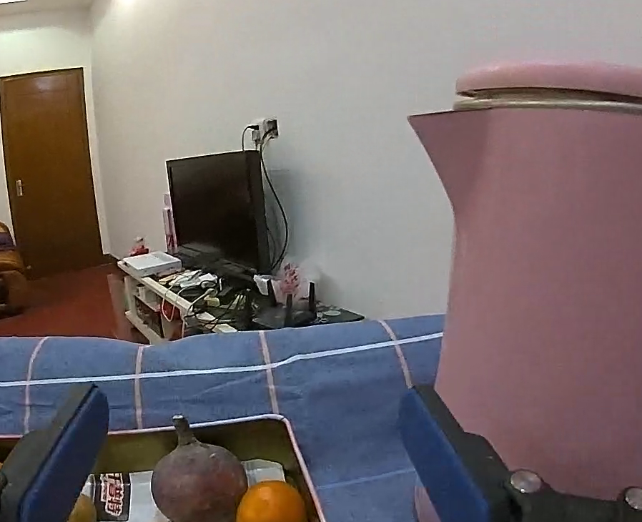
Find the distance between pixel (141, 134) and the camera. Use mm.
Maybe 2770 millimeters.
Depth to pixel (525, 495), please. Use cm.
About 7.4 centimeters.
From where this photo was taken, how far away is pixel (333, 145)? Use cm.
Approximately 137.8 centimeters.
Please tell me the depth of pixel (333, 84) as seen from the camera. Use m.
1.317 meters, roughly.
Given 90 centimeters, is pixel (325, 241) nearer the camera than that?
No
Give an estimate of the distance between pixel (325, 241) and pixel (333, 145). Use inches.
Somewhere around 12.8 inches.
